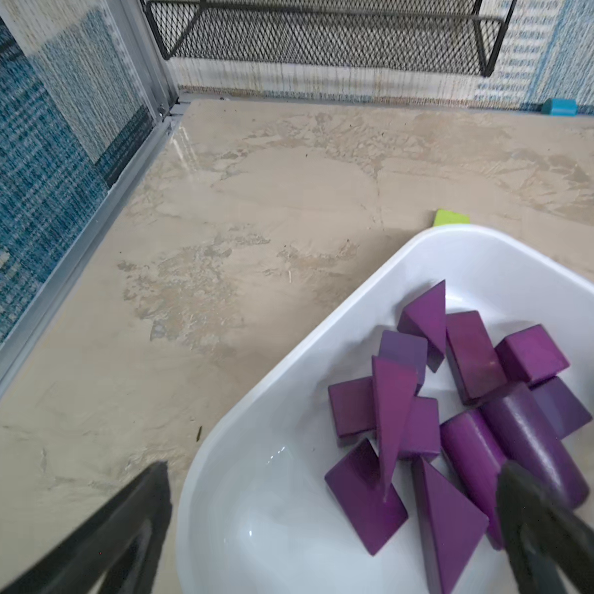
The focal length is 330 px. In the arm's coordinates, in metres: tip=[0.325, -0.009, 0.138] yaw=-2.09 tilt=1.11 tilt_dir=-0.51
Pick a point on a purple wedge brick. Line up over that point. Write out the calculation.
Purple wedge brick: pixel (375, 512)
Where the gripper would land: (335, 514)
Gap right in the image ≈ 0.021 m
Gap up in the image ≈ -0.001 m
Image right, in the arm's axes = (cos(yaw), sin(yaw)) = (cos(-2.09), sin(-2.09)) = (-0.496, -0.868)
Image up, in the arm's axes = (-sin(yaw), cos(yaw)) = (0.868, -0.496)
Move = gap right × image right + gap up × image up = 0.021 × (-0.496, -0.868) + (-0.001) × (0.868, -0.496) = (-0.011, -0.018) m
Target = tip + move = (0.325, -0.009) + (-0.011, -0.018) = (0.314, -0.027) m
Distance to move = √((-0.011)² + (-0.018)²) = 0.021 m
Lined up before moving (within 0.02 m)? 0.021 ≥ 0.02, so no
